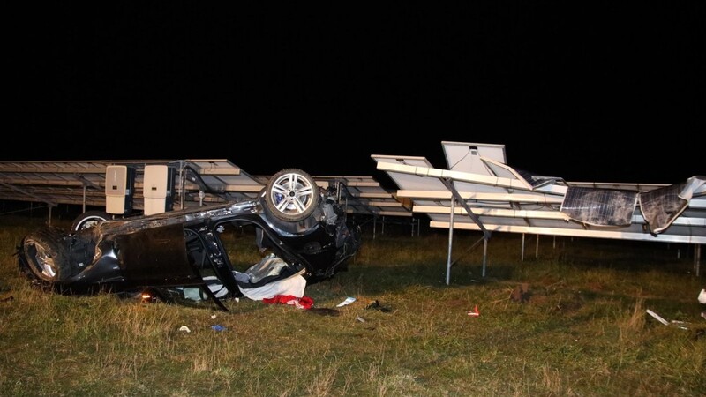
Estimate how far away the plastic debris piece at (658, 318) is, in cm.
759.4
